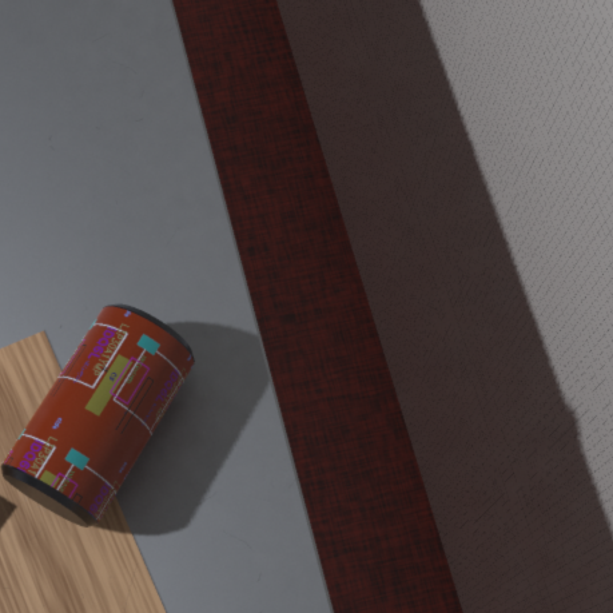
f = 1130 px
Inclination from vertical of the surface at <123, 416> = 54 degrees
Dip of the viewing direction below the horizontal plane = 67 degrees
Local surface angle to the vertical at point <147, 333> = 79 degrees
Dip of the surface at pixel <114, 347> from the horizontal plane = 11 degrees
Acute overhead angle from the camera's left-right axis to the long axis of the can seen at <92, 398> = 62 degrees
